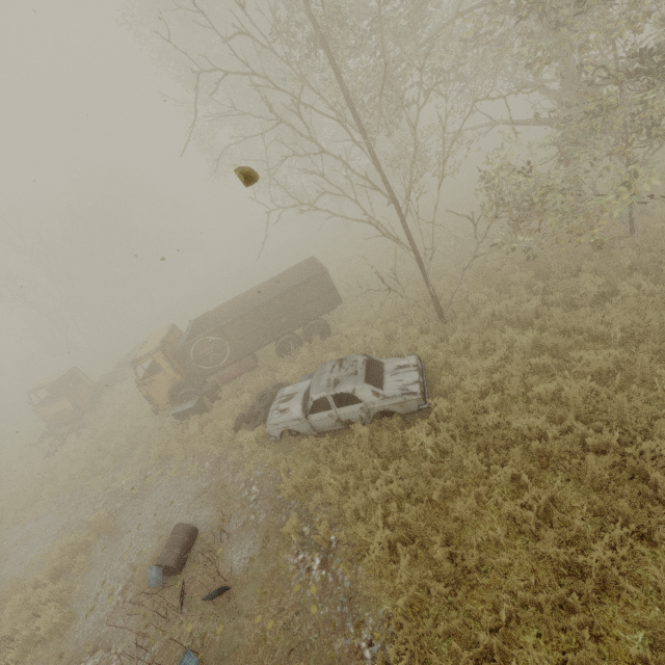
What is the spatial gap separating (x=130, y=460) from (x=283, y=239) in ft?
92.8

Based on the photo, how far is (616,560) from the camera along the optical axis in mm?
4066

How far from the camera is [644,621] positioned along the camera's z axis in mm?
3832

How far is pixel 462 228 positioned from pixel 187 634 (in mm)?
16026

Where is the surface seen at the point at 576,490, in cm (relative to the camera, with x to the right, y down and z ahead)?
(371, 241, 506)

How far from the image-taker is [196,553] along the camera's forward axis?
24.2 feet

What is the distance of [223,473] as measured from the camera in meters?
9.20

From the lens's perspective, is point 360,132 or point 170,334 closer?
point 360,132

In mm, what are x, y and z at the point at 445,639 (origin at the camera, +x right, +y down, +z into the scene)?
(1495, 4073, 4410)

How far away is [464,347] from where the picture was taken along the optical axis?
9.13 m

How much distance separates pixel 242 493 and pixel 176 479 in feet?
9.69

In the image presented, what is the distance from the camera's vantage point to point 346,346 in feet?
37.2

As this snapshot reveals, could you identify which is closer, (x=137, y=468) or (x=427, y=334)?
(x=427, y=334)

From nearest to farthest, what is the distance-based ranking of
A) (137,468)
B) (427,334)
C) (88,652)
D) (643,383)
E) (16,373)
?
(643,383) < (88,652) < (427,334) < (137,468) < (16,373)

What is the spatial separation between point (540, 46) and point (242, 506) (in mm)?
11924

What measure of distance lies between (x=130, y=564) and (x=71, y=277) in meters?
27.6

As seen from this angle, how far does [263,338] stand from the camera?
12.3m

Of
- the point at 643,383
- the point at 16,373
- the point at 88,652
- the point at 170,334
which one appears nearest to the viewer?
the point at 643,383

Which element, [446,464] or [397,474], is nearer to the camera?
[446,464]
